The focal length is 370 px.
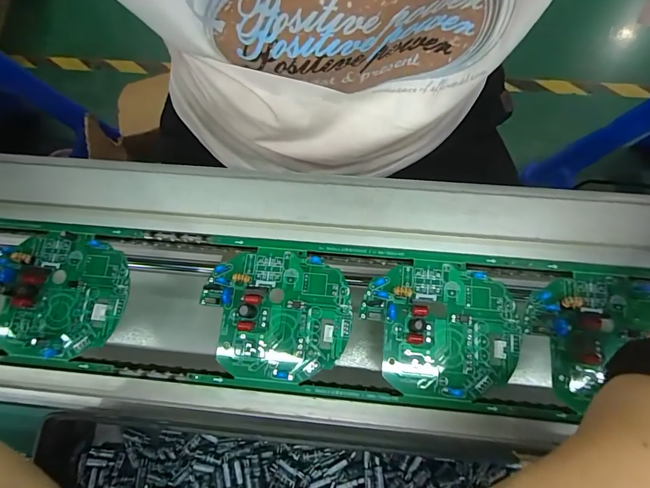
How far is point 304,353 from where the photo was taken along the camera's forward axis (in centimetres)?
23.4

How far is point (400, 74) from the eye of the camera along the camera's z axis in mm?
254

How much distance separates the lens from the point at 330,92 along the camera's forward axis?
10.74 inches

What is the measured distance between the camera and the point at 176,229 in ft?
0.839

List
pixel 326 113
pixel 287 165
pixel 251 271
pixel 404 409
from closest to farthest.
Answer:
pixel 404 409
pixel 251 271
pixel 326 113
pixel 287 165

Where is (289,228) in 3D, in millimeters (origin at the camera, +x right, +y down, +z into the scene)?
(-24, -11, 250)

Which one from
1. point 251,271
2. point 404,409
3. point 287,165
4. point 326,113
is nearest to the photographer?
point 404,409

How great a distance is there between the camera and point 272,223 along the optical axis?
252mm

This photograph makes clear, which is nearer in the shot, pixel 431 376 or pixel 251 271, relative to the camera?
pixel 431 376

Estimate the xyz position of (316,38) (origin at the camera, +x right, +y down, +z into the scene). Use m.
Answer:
(-0.005, -0.121, 0.217)

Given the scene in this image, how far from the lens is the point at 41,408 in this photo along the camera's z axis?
0.213m

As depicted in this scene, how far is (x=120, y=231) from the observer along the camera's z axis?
0.261 metres

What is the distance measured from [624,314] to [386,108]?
206mm

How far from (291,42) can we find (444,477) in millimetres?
256

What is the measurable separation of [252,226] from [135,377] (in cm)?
12.1

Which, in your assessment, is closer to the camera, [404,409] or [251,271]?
[404,409]

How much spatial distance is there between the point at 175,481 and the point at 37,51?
145.7 cm

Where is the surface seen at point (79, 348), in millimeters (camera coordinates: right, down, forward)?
(-161, 68, 242)

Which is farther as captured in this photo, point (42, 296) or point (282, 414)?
point (42, 296)

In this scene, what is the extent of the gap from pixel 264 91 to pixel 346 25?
9.0cm

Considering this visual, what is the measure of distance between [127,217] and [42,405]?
4.82 inches

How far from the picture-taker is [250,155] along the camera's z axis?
1.259 feet

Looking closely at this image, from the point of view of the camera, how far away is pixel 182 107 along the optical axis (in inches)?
16.54
